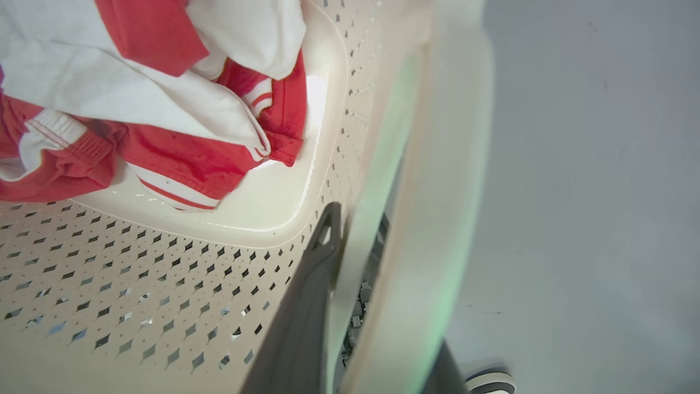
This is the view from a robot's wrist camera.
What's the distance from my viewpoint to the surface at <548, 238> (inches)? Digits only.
9.1
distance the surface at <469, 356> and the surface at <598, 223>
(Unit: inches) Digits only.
6.9
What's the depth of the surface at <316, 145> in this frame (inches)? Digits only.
8.1
